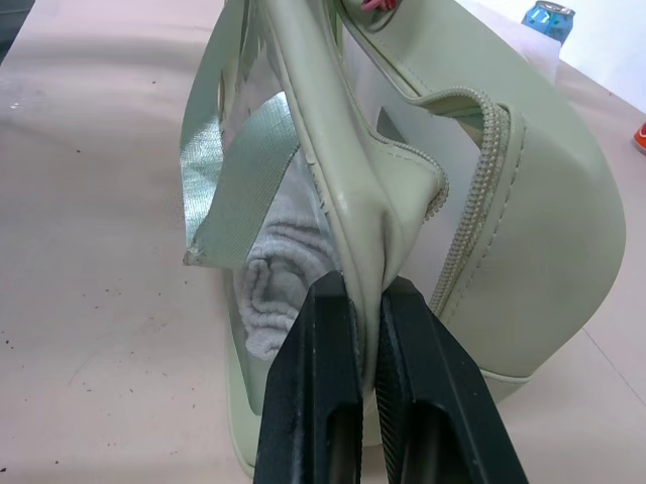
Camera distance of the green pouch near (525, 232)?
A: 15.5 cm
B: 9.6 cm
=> B
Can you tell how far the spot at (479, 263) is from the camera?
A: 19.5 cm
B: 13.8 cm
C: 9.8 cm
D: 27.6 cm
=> C
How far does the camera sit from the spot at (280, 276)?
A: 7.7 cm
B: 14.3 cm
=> B
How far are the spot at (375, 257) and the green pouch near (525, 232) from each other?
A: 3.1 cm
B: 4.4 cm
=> B
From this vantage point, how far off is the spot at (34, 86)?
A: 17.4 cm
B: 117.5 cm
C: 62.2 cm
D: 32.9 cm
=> D
